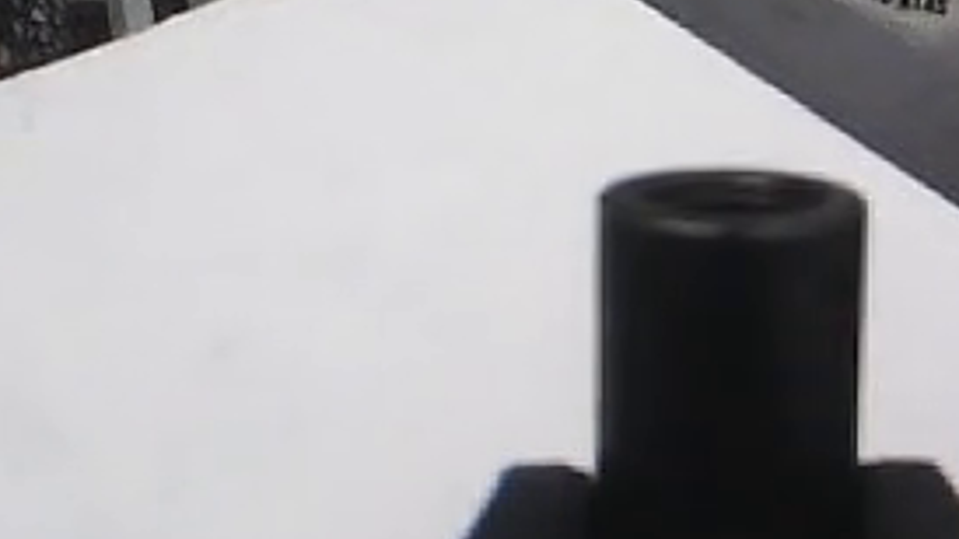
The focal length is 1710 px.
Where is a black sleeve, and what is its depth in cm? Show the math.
Pixel: (729, 411)
Endpoints: (601, 448), (857, 454)
Apparent size = sqrt((857 - 601)^2 + (454 - 448)^2) = 256 px
Actual size ≈ 1.7 cm
Depth = focal length * actual size / apparent size = 1710 * 1.7 / 256 = 11.4 cm
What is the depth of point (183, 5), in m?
2.11
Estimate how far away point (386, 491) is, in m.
0.48
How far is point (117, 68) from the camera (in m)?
0.67
